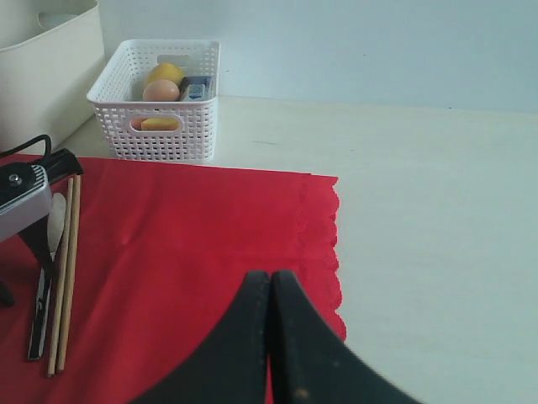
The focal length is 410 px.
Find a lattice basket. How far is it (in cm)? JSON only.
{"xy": [114, 118], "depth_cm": 47.9}
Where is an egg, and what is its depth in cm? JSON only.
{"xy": [160, 90], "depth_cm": 57.7}
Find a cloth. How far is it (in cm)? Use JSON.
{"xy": [172, 235], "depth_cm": 41.7}
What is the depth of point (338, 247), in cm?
41.8
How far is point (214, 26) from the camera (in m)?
0.624
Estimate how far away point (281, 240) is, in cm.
41.4
